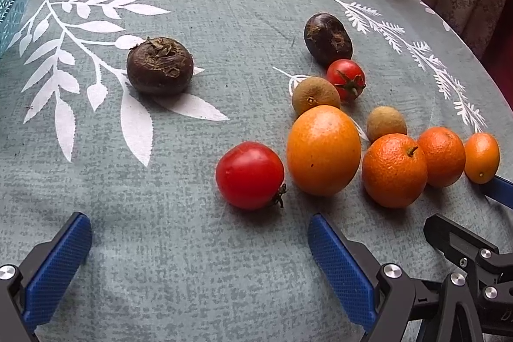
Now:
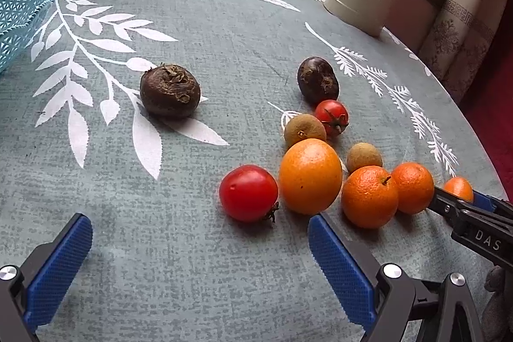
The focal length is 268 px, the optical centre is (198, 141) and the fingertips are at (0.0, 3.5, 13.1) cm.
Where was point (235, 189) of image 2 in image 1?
[231, 172]
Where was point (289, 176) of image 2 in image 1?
[297, 153]
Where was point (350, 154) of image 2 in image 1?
[370, 119]
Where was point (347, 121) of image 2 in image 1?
[364, 82]
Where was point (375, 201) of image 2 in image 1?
[400, 177]
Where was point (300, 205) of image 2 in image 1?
[312, 186]
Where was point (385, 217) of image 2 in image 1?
[413, 194]
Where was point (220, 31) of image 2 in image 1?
out of view
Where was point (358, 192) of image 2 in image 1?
[381, 167]
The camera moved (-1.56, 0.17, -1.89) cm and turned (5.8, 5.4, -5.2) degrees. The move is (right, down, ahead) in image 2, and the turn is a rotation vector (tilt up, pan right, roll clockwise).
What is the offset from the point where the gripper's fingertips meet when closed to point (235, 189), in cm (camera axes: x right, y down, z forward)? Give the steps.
Same point in image 1: (231, 172)
Lens distortion: small
Without the rotation = (231, 172) rotated by (-5.8, -5.4, 5.2) degrees = (202, 201)
Shift in x = 202 - 235 = -33 px
Pixels from centre = 202 - 198 = 4 px
Depth = (focal length * move right - pixels from centre * move ahead) / shift = (268 * (-1.56) - 4 * (-1.89)) / (-33) = (-418.08 - (-7.56)) / (-33) = -410.52 / (-33) = 12.4 cm
Right of the camera = (x - centre x) * depth / focal length = (235 - 198) * 12.4 / 268 = 1.7 cm
Down from the camera = (y - centre y) * depth / focal length = (189 - 141) * 12.4 / 268 = 2.2 cm
Offset = (right, down, depth) - fingertips = (1.7, 2.2, 12.4) - (0.0, 3.5, 13.1) = (1.7, -1.3, -0.7) cm
If I closed now, would that point be between the fingertips? maybe
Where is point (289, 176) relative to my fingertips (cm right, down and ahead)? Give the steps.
Same point in image 1: (297, 153)
Lens distortion: small
Without the rotation = (297, 153) rotated by (-5.8, -5.4, 5.2) degrees = (267, 187)
Shift in x = 267 - 289 = -22 px
Pixels from centre = 267 - 198 = 69 px
Depth = (focal length * move right - pixels from centre * move ahead) / shift = (268 * (-1.56) - 69 * (-1.89)) / (-22) = (-418.08 - (-130.41)) / (-22) = -287.67 / (-22) = 13.1 cm
Right of the camera ~ 4.6 cm
Down from the camera ~ 1.8 cm
Offset = (right, down, depth) - fingertips = (4.6, 1.8, 13.1) - (0.0, 3.5, 13.1) = (4.6, -1.7, 0.0) cm
If I closed now, would that point be between the fingertips? maybe
